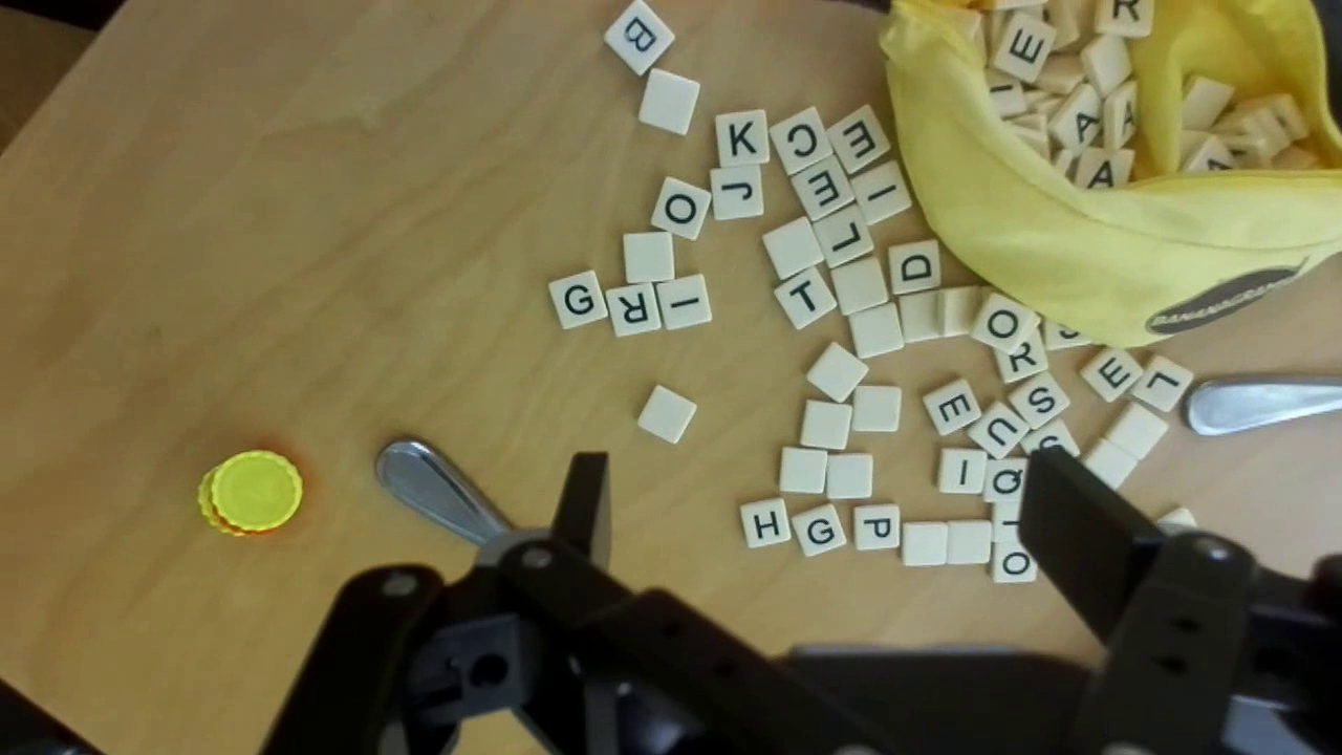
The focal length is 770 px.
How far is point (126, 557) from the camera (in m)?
0.332
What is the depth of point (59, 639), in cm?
34.2
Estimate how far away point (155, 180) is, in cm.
29.2
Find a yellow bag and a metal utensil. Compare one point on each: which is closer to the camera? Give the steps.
Yellow bag: at (1134, 260), depth ≈ 26.2 cm
Metal utensil: at (421, 478), depth ≈ 31.7 cm
Comparison: 26.2 < 31.7
Closer to the camera: yellow bag
